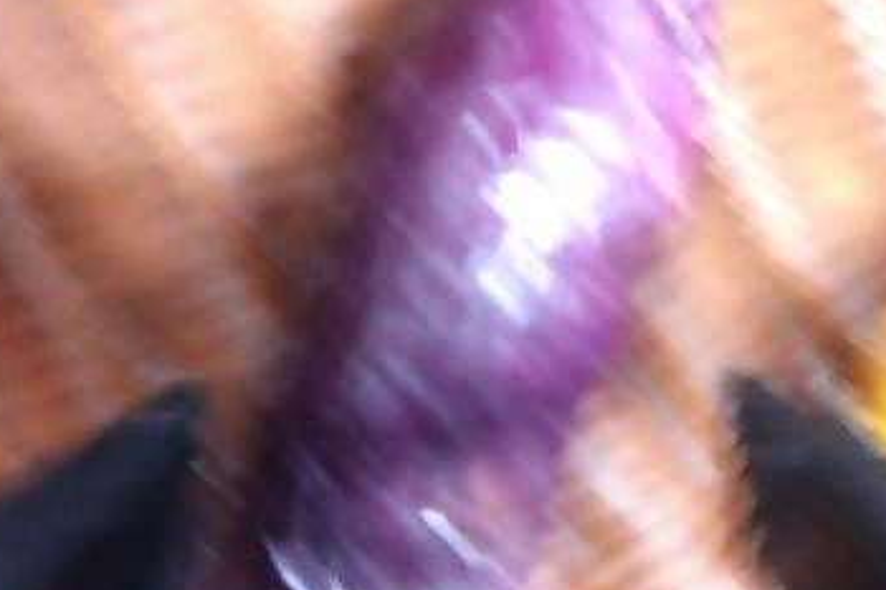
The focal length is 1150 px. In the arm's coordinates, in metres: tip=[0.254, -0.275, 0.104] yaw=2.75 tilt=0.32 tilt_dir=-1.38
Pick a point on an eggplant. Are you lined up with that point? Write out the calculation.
Eggplant: pixel (525, 206)
Where the gripper would land: (482, 386)
Offset right in the image: about 0.005 m
Offset up in the image: about 0.022 m
Image right, in the arm's axes = (cos(yaw), sin(yaw)) = (cos(2.75), sin(2.75)) = (-0.924, 0.382)
Image up, in the arm's axes = (-sin(yaw), cos(yaw)) = (-0.382, -0.924)
Move = offset right * image right + offset up * image up = 0.005 * (-0.924, 0.382) + 0.022 * (-0.382, -0.924) = (-0.013, -0.018) m
Goal = tip + move = (0.254, -0.275) + (-0.013, -0.018) = (0.241, -0.293) m
Length of the move = sqrt((-0.013)^2 + (-0.018)^2) = 0.022 m
Lined up (within 0.02 m)? 0.022 >= 0.02, so no
